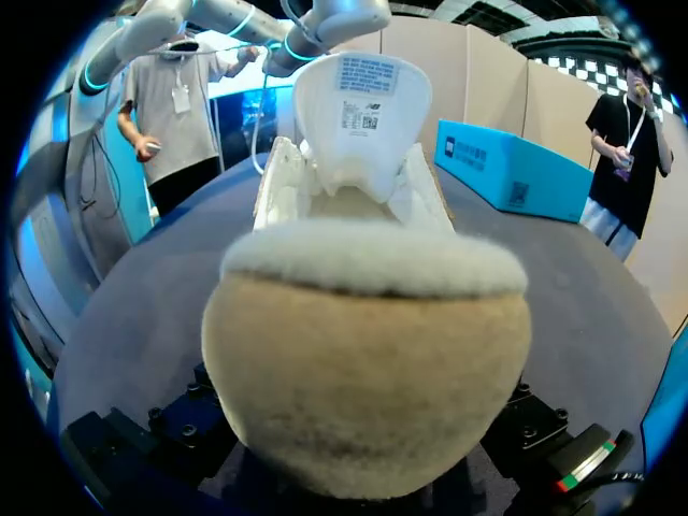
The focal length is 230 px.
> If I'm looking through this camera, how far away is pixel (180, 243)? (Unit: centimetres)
24.2cm
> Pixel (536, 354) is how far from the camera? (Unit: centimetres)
12.6cm
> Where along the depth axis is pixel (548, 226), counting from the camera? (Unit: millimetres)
317mm
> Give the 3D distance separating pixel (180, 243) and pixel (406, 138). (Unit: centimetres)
30.8cm
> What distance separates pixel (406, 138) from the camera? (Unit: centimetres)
11.6cm
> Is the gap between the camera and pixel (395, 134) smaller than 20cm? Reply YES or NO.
YES
